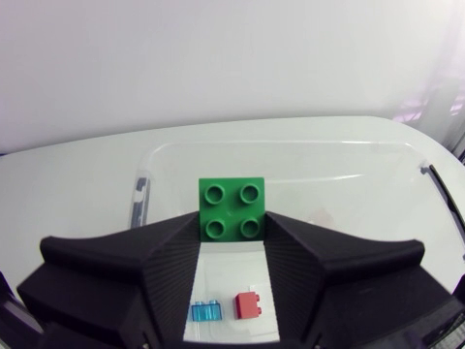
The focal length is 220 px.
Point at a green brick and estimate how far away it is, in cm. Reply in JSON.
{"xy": [232, 199], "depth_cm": 10.0}
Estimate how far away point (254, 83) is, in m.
0.44
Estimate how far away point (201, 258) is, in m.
0.27
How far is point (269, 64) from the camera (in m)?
0.41
